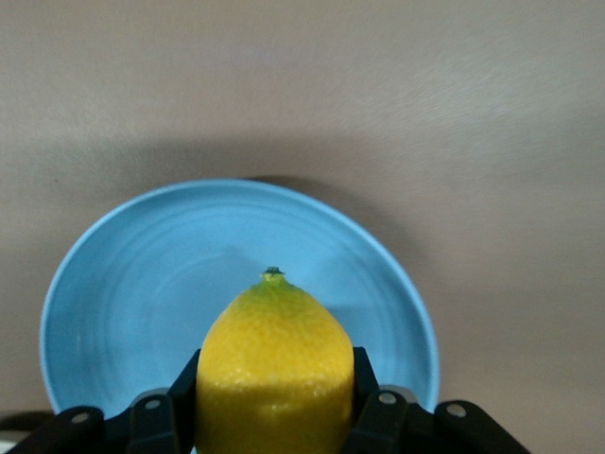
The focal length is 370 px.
the blue plate located at (123,284) vs the yellow lemon located at (274,364), which is further away
=> blue plate
Camera distance of the surface at (47,250)? (in inches) Digits only.
=> 7.9
what is distance of the surface at (405,410) to the camera
(in inches) Digits only.
=> 4.2
Length of the straight line joining the blue plate located at (123,284) and the surface at (405,410)? (in inches) Digits only.
=> 6.0
